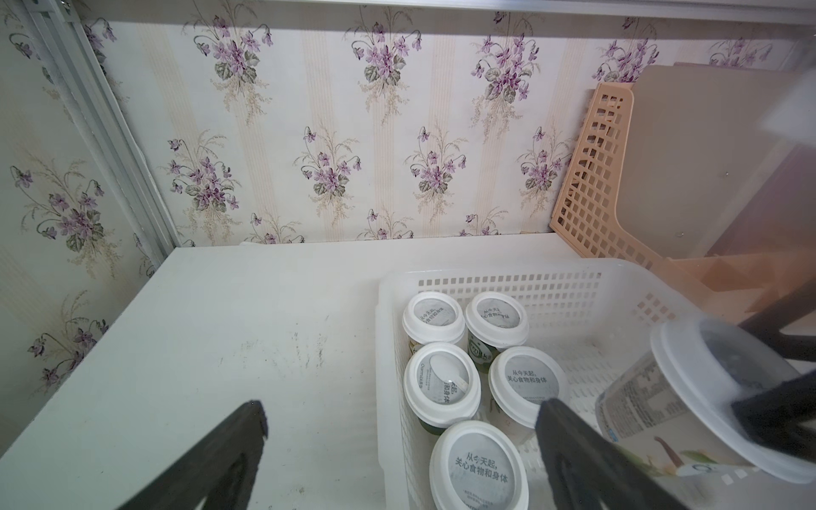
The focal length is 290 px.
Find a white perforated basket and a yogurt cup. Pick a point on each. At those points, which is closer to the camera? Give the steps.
White perforated basket: pixel (593, 303), depth ≈ 38.0 cm
Yogurt cup: pixel (477, 473), depth ≈ 21.3 cm
Compare the depths: 21.3 < 38.0
Answer: yogurt cup
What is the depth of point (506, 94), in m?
0.524
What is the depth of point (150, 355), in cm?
37.1
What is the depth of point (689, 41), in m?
0.515
